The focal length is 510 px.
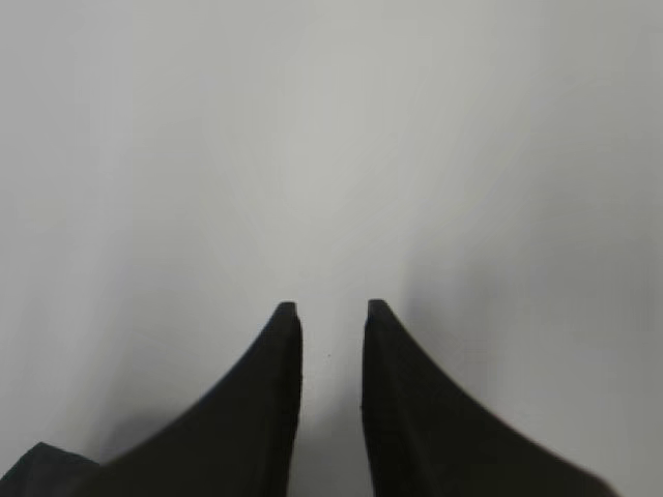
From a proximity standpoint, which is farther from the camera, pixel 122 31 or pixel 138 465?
pixel 122 31

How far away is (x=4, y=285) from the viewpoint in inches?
10.41

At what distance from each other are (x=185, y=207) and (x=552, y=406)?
18.7 centimetres

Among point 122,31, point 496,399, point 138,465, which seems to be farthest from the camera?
point 122,31

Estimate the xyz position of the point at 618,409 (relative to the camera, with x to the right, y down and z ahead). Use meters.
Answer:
(0.112, 0.071, 0.201)

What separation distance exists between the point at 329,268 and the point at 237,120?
0.296 feet

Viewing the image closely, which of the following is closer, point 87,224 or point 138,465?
point 138,465

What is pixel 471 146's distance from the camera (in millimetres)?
233

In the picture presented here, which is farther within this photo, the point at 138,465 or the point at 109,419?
the point at 109,419

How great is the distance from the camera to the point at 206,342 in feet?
0.778

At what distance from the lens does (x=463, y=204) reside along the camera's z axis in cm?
22.8

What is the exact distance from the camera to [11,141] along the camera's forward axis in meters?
0.284

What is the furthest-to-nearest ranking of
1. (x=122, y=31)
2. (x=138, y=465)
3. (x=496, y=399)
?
(x=122, y=31) > (x=496, y=399) > (x=138, y=465)

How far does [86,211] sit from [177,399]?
4.25 inches

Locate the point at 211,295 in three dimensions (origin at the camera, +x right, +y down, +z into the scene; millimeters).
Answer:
(-58, 31, 242)

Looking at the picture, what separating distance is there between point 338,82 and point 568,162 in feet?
0.371

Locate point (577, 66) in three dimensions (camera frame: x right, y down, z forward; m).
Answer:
(0.110, -0.073, 0.231)

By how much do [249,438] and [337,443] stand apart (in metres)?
0.165

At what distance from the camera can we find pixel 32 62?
0.960 ft

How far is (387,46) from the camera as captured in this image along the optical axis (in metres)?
0.252

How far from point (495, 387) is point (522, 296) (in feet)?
0.130

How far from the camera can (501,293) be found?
0.715 ft

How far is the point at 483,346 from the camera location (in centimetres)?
21.5
